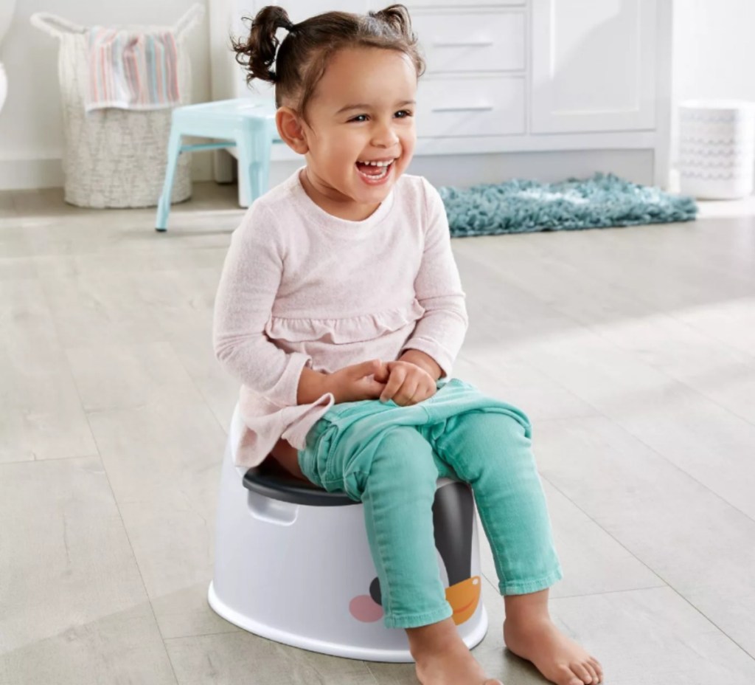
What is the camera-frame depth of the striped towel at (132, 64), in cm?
346.5
